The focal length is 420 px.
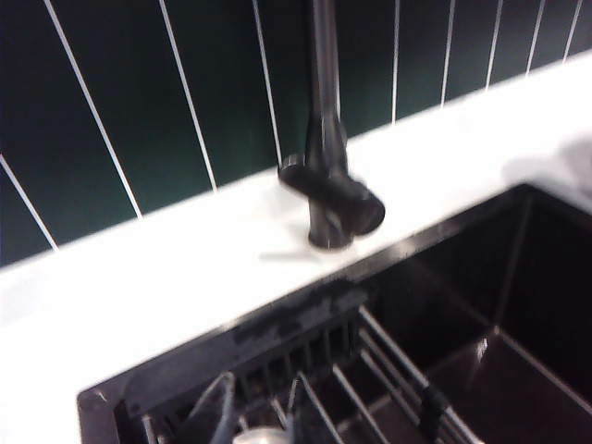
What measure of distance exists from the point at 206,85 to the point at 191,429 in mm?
343

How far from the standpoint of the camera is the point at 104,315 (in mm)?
388

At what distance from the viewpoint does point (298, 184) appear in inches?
11.72

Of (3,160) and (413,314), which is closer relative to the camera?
(3,160)

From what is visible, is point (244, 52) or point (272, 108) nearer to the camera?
point (244, 52)

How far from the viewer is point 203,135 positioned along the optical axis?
396 millimetres

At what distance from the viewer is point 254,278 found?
16.00 inches

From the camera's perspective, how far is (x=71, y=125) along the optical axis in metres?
0.337

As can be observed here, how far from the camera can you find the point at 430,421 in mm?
316

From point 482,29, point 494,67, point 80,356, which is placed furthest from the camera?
point 494,67

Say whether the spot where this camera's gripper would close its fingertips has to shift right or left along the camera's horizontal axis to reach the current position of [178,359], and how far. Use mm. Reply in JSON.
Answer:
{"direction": "left", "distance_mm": 91}

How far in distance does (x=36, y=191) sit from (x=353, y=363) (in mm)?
319

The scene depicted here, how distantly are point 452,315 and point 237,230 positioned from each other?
0.896 feet

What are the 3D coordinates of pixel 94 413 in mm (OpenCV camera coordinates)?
(-153, 139, 309)

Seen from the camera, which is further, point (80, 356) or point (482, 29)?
point (482, 29)

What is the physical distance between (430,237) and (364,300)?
0.108 m

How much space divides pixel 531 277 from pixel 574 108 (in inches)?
11.85

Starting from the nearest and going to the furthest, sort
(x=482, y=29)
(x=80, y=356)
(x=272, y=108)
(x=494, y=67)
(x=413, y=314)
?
(x=80, y=356) < (x=272, y=108) < (x=413, y=314) < (x=482, y=29) < (x=494, y=67)

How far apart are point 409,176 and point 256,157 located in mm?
204

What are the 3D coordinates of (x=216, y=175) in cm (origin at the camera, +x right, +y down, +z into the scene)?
(-8.8, -4.8, 42.4)

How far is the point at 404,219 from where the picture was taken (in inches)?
18.15

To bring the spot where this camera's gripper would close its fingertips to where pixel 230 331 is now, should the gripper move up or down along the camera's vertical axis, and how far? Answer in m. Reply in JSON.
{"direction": "down", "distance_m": 0.053}

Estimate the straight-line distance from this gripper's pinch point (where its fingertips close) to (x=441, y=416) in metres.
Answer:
0.253

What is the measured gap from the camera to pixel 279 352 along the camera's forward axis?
1.140 ft

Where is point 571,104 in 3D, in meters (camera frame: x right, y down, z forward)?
(0.402, -0.179, 0.635)

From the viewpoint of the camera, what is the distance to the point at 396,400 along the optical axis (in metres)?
0.370

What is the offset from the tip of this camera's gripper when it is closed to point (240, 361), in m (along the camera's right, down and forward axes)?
(-0.040, 0.071, 0.235)
